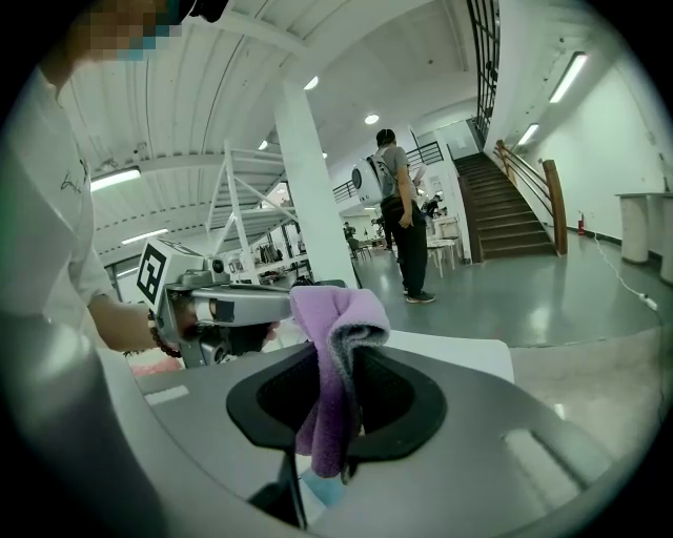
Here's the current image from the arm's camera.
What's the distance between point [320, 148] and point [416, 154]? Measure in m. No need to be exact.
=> approx 6.6 m
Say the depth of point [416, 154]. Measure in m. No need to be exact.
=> 5.5 m, roughly.
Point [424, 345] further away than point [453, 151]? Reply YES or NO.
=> NO
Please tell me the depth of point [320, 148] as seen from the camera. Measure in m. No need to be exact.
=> Maybe 1.2 m.
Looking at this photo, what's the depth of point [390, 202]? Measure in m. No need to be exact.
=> Approximately 1.4 m.
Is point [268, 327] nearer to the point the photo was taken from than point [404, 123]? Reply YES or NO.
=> YES
